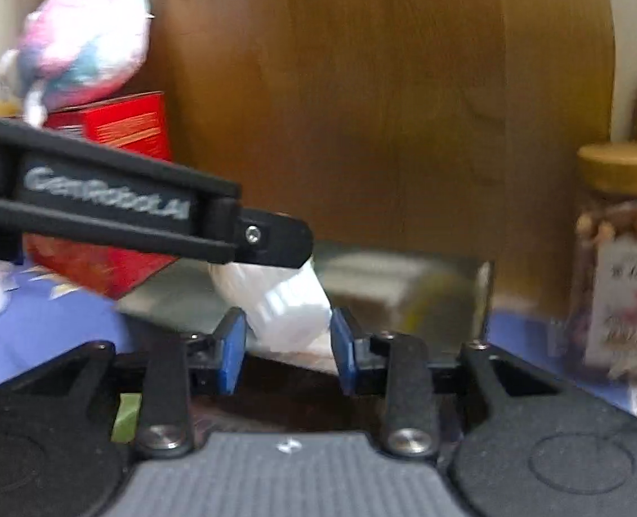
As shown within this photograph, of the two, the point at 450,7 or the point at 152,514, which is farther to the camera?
the point at 450,7

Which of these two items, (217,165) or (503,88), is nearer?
(503,88)

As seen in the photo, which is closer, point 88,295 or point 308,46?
point 308,46

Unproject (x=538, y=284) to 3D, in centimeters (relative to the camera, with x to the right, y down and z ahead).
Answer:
(19.6, 2.7, 33.7)

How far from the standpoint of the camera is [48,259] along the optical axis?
0.43 meters

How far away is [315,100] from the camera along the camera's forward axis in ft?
1.14

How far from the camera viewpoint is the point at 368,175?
1.188ft

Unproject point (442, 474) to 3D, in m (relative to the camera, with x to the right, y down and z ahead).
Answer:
(0.019, 0.032, 0.054)

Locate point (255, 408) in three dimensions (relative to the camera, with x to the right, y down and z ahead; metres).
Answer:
(-0.031, 0.079, 0.208)

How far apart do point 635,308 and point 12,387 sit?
0.30 m

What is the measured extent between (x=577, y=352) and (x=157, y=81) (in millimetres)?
470

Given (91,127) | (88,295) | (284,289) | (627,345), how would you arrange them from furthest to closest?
(88,295) > (91,127) > (627,345) > (284,289)

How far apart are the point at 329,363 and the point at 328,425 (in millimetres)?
40

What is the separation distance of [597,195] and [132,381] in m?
0.27

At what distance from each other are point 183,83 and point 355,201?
216 mm

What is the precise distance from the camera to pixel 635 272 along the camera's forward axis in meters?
0.20

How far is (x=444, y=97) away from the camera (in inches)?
11.77

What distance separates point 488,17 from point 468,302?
203mm

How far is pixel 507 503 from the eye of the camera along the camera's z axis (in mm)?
44

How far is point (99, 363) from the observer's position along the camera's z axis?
78 millimetres

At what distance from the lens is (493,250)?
346 millimetres

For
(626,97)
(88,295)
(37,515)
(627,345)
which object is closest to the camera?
(37,515)

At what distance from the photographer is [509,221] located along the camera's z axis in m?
0.33
